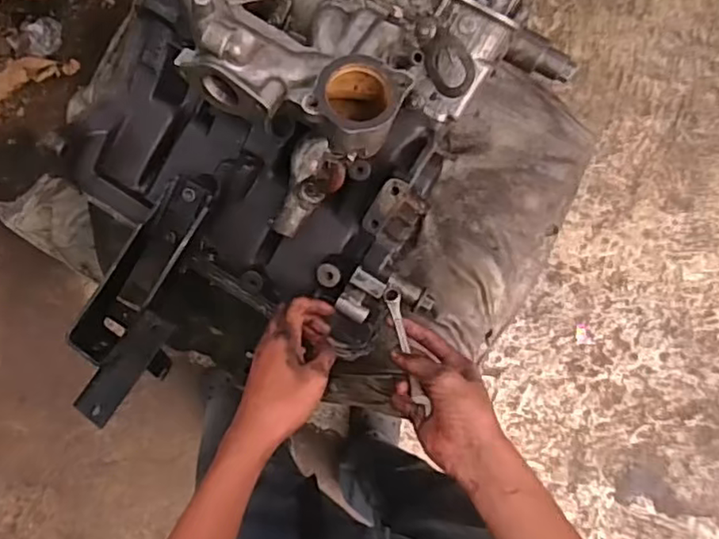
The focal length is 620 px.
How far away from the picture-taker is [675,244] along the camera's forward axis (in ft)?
4.538

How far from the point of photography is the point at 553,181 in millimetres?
795

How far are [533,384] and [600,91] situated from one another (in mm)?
625

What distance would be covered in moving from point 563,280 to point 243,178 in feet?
3.092

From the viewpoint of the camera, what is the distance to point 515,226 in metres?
0.791

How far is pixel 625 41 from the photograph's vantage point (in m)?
1.403

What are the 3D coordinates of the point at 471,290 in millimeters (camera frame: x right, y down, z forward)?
(127, 24, 775)

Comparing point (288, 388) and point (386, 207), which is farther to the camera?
point (386, 207)

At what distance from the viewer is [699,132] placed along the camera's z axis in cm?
139.3

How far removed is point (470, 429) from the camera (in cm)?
51.0

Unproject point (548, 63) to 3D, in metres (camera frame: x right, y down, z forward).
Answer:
(0.158, -0.179, 0.567)

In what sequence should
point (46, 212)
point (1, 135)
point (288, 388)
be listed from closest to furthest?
point (288, 388) → point (46, 212) → point (1, 135)

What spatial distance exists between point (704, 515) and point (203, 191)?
1.234 metres

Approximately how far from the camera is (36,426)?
1.219 meters

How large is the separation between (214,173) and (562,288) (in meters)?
0.949

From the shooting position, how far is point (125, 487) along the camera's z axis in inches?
48.64

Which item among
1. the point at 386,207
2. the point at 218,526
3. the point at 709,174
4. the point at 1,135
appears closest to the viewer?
the point at 218,526

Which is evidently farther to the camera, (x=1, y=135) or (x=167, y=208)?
(x=1, y=135)

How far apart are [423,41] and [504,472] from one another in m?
0.339

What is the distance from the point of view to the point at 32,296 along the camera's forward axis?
1.204m

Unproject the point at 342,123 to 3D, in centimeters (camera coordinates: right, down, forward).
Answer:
(-1.5, -10.6, 44.7)

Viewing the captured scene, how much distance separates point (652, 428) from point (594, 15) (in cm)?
85.9

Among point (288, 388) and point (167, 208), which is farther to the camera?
point (167, 208)
